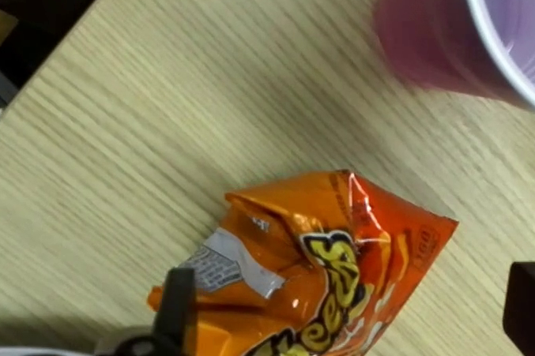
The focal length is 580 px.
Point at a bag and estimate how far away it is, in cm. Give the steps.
Position in the image: (300, 276)
Opposite edges: (221, 219), (385, 331)
Size in the image = √((385 − 221)² + (331 − 219)²) = 199 px
Actual size ≈ 7.6 cm
Distance = focal length × actual size ÷ size in the image = 580 × 7.6 ÷ 199 = 22.2 cm
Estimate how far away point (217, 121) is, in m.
0.24
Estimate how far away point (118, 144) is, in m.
0.23
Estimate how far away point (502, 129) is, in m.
0.25
